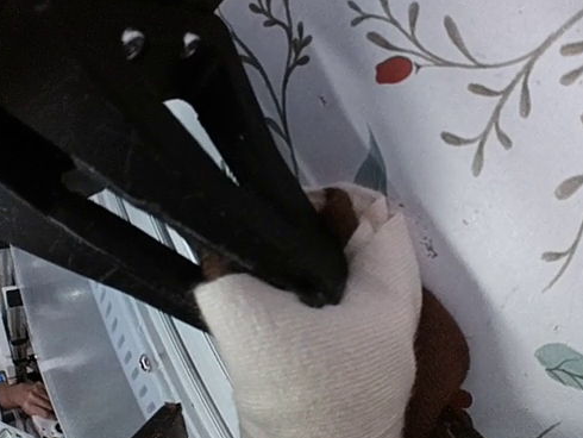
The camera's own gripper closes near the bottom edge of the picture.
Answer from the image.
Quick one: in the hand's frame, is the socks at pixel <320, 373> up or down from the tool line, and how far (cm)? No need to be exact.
up by 3 cm
